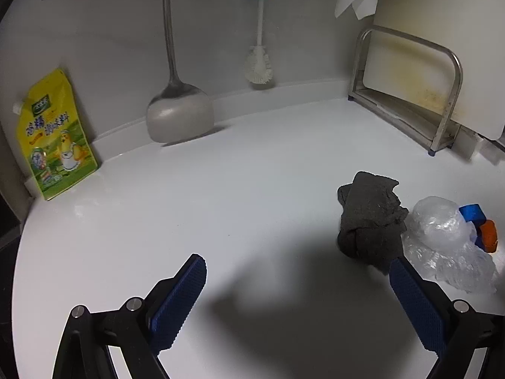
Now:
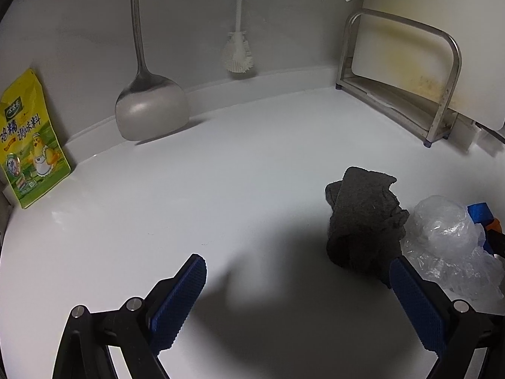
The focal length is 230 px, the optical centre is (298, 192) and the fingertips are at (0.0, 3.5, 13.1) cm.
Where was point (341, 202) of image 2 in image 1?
[351, 201]
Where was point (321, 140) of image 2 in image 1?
[334, 148]
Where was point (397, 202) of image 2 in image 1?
[399, 201]
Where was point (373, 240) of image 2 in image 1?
[377, 233]
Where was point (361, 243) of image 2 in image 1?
[368, 236]
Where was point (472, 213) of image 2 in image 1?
[466, 213]
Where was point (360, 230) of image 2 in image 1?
[367, 224]
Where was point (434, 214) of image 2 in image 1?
[429, 211]
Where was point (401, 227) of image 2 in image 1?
[402, 223]
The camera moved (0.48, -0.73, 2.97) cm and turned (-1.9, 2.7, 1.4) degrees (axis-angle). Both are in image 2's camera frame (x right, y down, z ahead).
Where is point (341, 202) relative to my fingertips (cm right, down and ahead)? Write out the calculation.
Match in image 1: (351, 201)
Lens distortion: small
With the camera's turn undone = (351, 201) rotated by (1.9, -2.7, -1.4) degrees = (340, 192)
Disparity in y = 192 - 202 = -10 px
Pixels from centre = 192 - 192 = 0 px
Depth = (focal length × move down - pixels from centre × move ahead) / disparity = (230 × (-0.73) - 0 × 2.97) / (-10) = (-167.9 - 0) / (-10) = -167.9 / (-10) = 16.8 cm
Right of the camera = (x - centre x) × depth / focal length = (341 - 298) × 16.8 / 230 = 3.1 cm
Down from the camera = (y - centre y) × depth / focal length = (202 - 192) × 16.8 / 230 = 0.7 cm
From the fingertips = (right, down, depth) - fingertips = (3.1, 0.7, 16.8) - (0.0, 3.5, 13.1) = (3.1, -2.8, 3.7) cm
If I closed now, would that point be between the fingertips? no
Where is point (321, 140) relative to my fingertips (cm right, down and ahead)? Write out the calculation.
Match in image 1: (334, 148)
Lens distortion: small
With the camera's turn undone = (334, 148) rotated by (1.9, -2.7, -1.4) degrees = (322, 140)
Disparity in x = 322 - 321 = 1 px, too small to triangulate
Depth ≈ 27.9 cm
Right of the camera = (x - centre x) × depth / focal length = (321 - 298) × 27.9 / 230 = 2.8 cm
Down from the camera = (y - centre y) × depth / focal length = (140 - 192) × 27.9 / 230 = -6.3 cm
From the fingertips = (right, down, depth) - fingertips = (2.8, -6.3, 27.9) - (0.0, 3.5, 13.1) = (2.8, -9.8, 14.8) cm
If I closed now, would that point be between the fingertips? no
